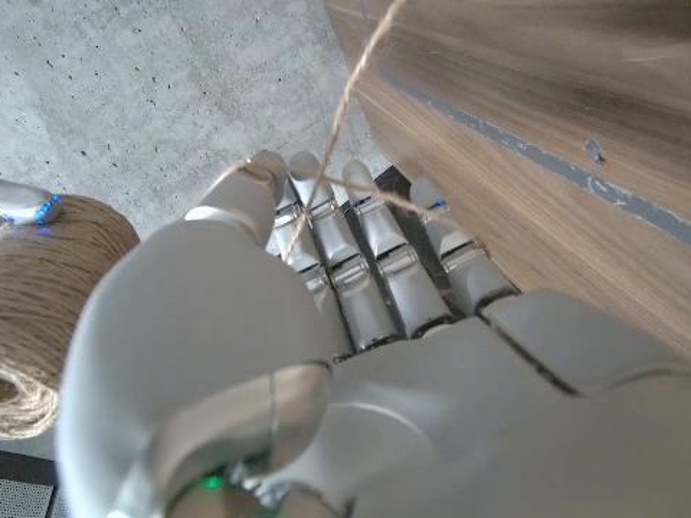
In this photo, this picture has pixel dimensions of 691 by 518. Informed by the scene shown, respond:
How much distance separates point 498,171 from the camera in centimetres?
39.1

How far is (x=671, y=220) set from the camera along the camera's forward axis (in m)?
0.22

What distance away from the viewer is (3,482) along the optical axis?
3.343 feet

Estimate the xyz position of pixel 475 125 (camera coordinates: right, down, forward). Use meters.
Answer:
(0.155, -0.145, 0.387)

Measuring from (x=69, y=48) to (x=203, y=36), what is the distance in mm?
232

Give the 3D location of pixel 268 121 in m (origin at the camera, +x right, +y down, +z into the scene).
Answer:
(-0.184, -0.300, 0.770)

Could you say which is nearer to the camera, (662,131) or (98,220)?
(98,220)

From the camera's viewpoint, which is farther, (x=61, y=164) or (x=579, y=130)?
(x=61, y=164)

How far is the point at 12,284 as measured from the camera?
135mm

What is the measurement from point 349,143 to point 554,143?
64.0 cm

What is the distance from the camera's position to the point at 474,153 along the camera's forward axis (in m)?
0.42

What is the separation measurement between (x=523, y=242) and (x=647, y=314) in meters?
0.15

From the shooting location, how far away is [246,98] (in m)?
0.73

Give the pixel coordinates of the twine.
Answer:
(343, 105)

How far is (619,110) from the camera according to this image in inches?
8.57

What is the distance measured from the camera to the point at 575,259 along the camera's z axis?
0.34 metres

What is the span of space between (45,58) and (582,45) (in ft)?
2.66

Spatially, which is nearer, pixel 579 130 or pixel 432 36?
pixel 579 130
